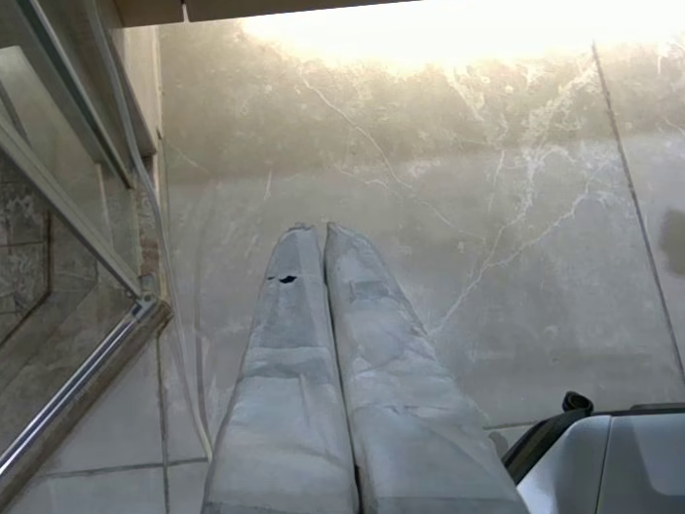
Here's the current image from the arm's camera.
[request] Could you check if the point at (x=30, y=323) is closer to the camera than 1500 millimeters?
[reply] Yes.
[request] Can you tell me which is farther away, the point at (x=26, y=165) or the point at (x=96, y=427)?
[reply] Measured from the camera, the farther of the point at (x=26, y=165) and the point at (x=96, y=427) is the point at (x=96, y=427).
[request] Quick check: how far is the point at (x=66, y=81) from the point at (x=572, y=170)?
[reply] In the real scene, the point at (x=66, y=81) and the point at (x=572, y=170) are separated by 585 millimeters, point to point.
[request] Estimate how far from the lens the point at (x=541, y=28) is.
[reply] The point at (x=541, y=28) sits 850 millimeters from the camera.
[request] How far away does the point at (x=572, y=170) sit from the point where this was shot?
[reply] The point at (x=572, y=170) lies at roughly 796 millimeters from the camera.
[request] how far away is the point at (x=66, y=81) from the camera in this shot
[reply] The distance from the camera to the point at (x=66, y=81) is 459 millimeters.
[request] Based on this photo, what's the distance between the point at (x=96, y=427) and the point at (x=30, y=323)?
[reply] The distance from the point at (x=96, y=427) to the point at (x=30, y=323) is 126 millimeters.
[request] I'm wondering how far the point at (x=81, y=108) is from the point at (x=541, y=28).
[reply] Between the point at (x=541, y=28) and the point at (x=81, y=108), the distance is 606 millimeters.
